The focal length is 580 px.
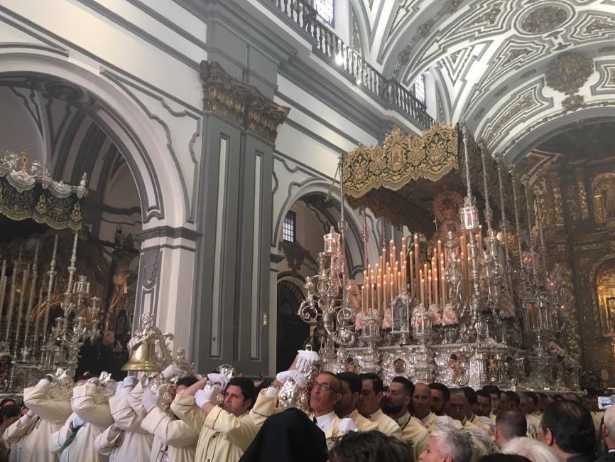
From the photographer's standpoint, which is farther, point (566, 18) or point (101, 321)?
point (566, 18)

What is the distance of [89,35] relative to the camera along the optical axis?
7.04 meters

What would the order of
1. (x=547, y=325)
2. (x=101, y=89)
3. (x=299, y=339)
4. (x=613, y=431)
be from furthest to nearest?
(x=299, y=339) > (x=547, y=325) > (x=101, y=89) > (x=613, y=431)

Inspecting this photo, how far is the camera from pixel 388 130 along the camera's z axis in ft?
42.6

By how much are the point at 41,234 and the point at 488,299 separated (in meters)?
6.60

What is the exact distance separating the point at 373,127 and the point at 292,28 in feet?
11.6

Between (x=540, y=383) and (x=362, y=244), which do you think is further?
(x=362, y=244)

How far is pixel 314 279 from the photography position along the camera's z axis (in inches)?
563

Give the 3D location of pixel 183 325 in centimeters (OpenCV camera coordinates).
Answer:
(-160, 122, 745)

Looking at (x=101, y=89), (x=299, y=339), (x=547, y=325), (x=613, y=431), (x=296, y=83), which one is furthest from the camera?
(x=299, y=339)

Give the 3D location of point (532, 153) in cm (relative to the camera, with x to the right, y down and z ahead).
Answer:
(765, -264, 1942)

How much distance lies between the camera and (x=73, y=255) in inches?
300

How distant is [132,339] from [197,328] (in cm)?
136

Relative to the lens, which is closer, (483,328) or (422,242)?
(483,328)

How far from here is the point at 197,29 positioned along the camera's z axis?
8612 millimetres

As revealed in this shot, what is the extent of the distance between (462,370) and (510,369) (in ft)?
3.13

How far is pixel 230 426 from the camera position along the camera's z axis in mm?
3037

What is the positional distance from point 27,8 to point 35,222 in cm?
315

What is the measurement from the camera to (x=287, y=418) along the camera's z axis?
2.45 metres

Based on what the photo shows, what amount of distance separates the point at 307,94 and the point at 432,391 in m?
7.73

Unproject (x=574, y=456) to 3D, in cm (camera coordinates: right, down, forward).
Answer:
(118, 100, 252)

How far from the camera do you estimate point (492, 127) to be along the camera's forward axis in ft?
56.4

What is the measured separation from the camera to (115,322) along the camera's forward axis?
33.1ft
